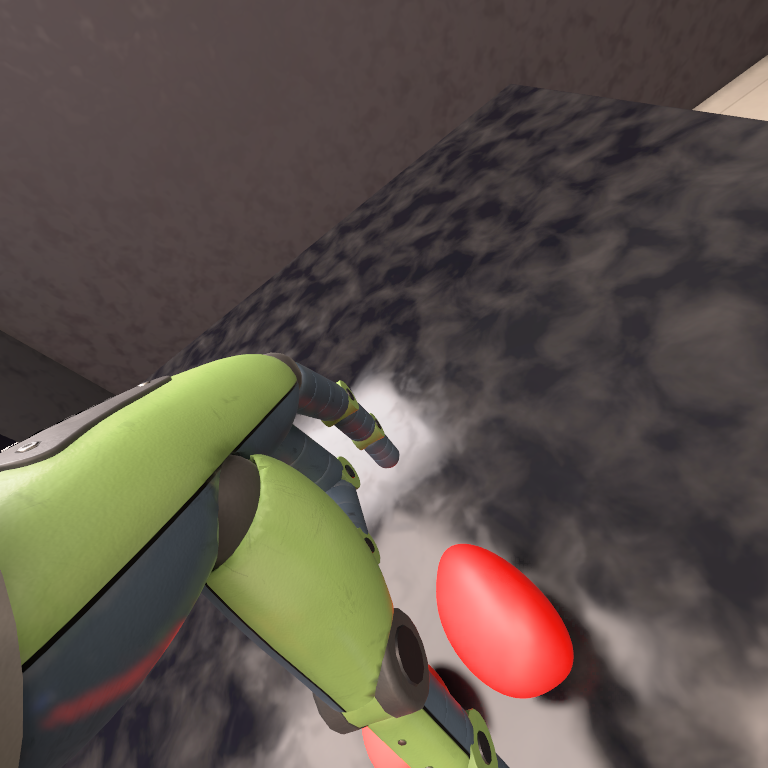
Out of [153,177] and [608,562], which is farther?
[153,177]

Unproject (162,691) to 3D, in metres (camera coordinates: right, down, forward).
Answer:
(-0.192, 0.266, 0.358)

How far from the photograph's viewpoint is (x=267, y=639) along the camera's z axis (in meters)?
0.08

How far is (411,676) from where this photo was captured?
0.302 feet

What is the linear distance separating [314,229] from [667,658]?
1.48 meters

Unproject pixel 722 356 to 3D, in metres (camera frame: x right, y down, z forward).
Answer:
(0.215, -0.017, 0.262)

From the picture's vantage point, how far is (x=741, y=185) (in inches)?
12.84

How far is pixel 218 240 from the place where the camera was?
1.40 m

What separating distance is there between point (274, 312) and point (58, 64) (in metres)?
1.01

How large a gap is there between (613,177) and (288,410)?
45.2 centimetres

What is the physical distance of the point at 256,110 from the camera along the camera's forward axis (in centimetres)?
120.7

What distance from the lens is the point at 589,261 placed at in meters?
0.37

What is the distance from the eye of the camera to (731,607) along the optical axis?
19.6cm

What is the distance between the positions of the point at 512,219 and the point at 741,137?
0.20 meters

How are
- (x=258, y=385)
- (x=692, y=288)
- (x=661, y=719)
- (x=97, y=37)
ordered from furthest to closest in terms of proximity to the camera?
1. (x=97, y=37)
2. (x=692, y=288)
3. (x=661, y=719)
4. (x=258, y=385)

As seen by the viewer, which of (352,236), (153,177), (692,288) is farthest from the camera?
(153,177)

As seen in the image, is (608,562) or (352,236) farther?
(352,236)

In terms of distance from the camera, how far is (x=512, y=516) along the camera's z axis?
27.7 centimetres

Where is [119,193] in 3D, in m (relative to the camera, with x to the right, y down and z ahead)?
(-0.799, -0.575, 1.246)

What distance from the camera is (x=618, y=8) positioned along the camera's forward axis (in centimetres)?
128.1

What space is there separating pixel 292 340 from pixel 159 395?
1.712 feet

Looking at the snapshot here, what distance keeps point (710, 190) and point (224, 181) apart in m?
1.32
